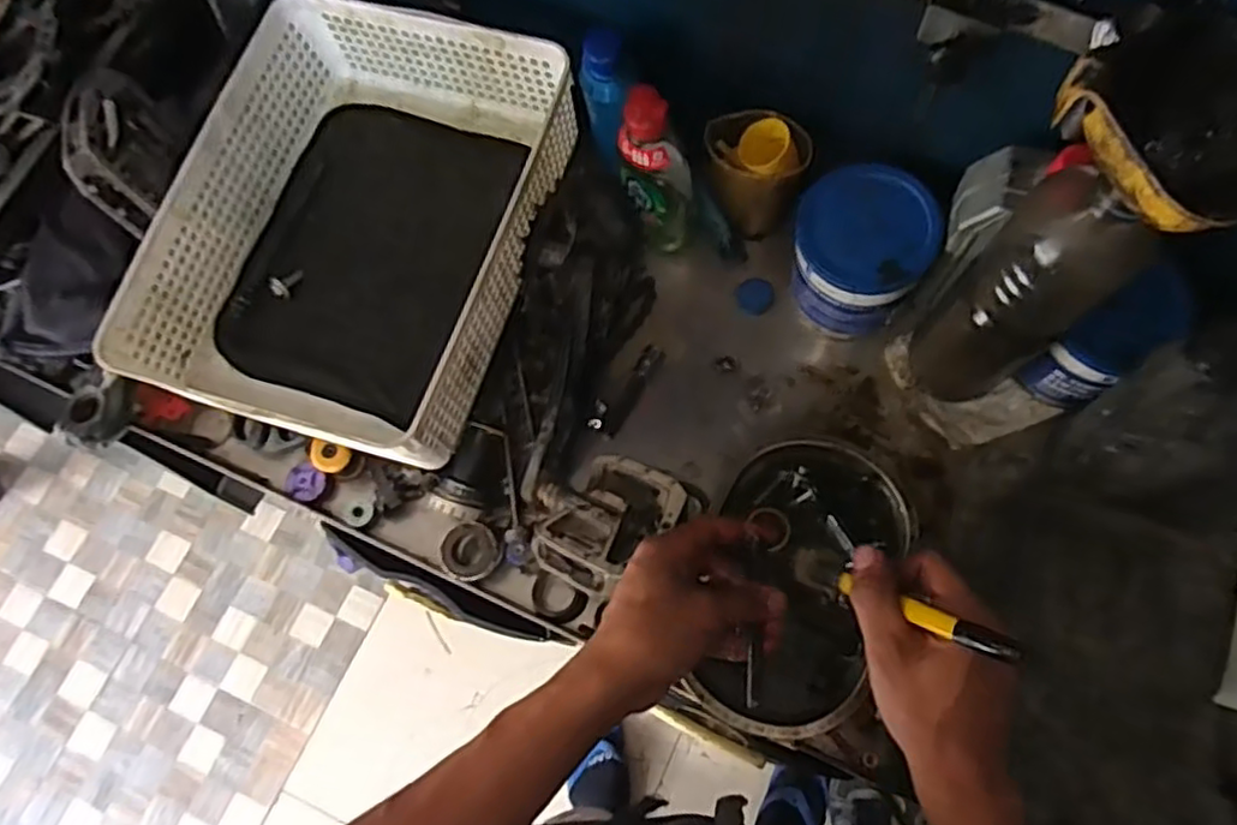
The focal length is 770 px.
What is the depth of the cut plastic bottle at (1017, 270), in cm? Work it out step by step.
Edges: (916, 392), (1118, 199)
Physical size ≈ 18.8 cm
Apparent size = √((1118 − 916)² + (392 − 199)²) = 279 px
Distance = focal length × physical size / apparent size = 770 × 18.8 / 279 = 51.9 cm
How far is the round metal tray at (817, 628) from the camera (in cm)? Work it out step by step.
Edges: (844, 443), (748, 733)
Physical size ≈ 22.8 cm
Apparent size = √((844 − 748)² + (733 − 443)²) = 305 px
Distance = focal length × physical size / apparent size = 770 × 22.8 / 305 = 57.6 cm
